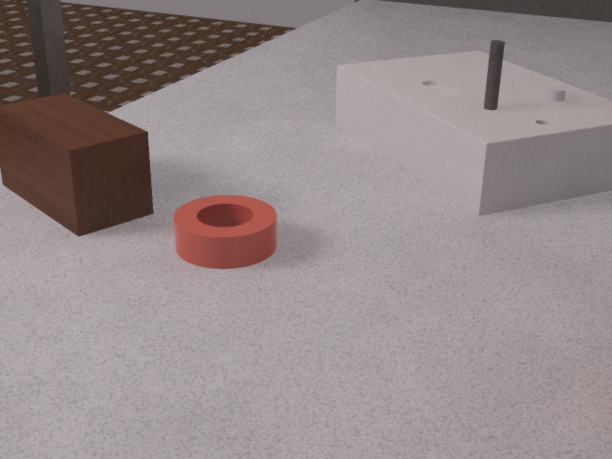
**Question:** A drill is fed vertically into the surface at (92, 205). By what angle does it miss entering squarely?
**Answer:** 90°

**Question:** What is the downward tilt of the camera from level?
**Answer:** 25°

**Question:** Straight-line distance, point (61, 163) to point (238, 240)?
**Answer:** 5 in

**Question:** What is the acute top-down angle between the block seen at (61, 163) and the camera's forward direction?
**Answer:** 42°

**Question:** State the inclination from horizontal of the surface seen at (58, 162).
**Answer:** 90°

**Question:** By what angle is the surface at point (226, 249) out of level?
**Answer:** 90°

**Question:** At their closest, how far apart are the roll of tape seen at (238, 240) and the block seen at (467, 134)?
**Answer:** 5 in

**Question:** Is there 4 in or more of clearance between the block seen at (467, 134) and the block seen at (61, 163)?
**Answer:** yes

